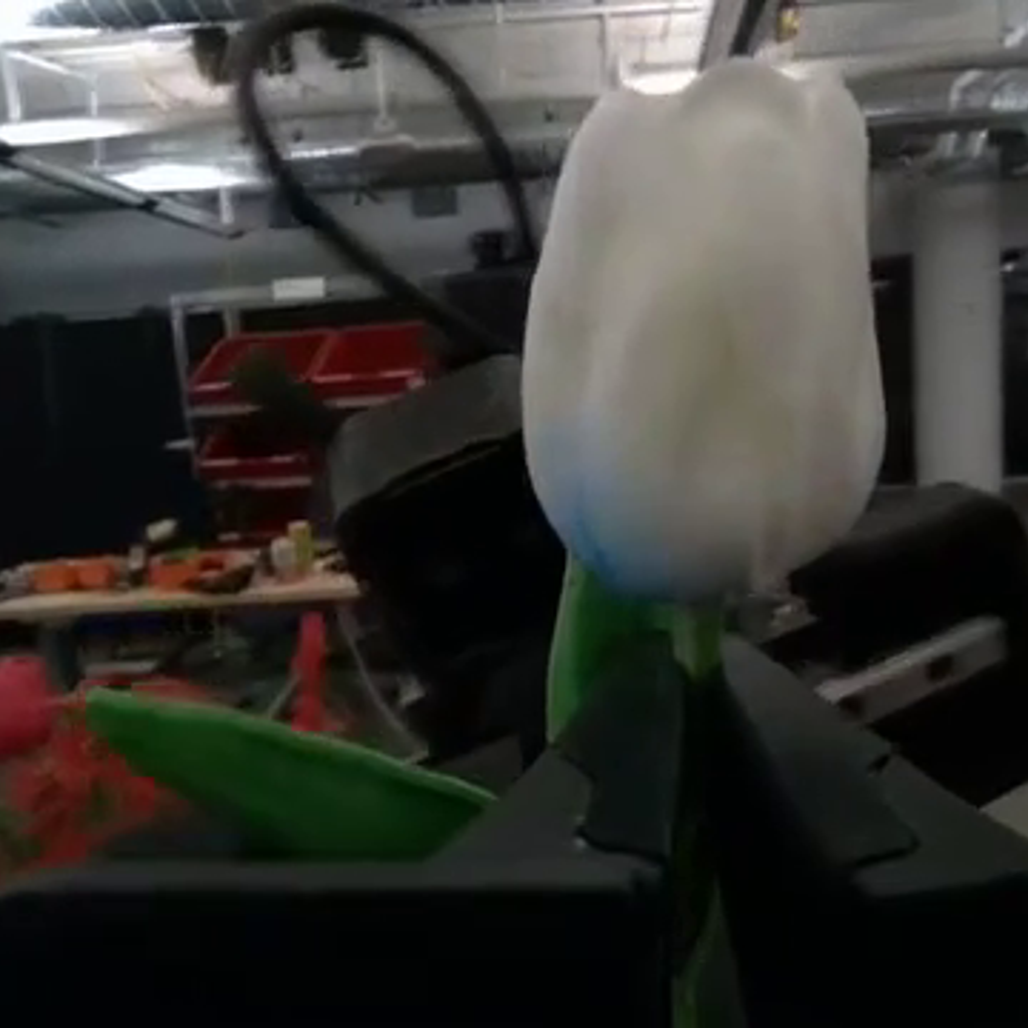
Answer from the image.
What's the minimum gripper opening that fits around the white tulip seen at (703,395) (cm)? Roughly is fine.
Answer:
4 centimetres.
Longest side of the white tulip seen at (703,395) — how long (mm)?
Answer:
50 millimetres.
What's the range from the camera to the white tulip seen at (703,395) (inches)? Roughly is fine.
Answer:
3 inches.
